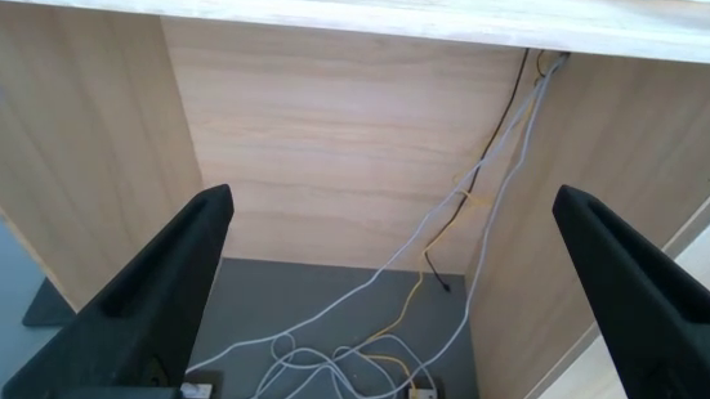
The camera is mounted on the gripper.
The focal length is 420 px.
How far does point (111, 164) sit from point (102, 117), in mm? About 79 mm apart.
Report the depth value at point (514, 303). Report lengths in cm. That's 93.3 cm.
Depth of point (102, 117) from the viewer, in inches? Roughly 27.6 in.
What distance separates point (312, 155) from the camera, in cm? 105.8 cm or so.
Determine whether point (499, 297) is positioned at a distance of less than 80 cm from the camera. no
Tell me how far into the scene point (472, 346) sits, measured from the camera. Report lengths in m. Approximately 1.187 m.
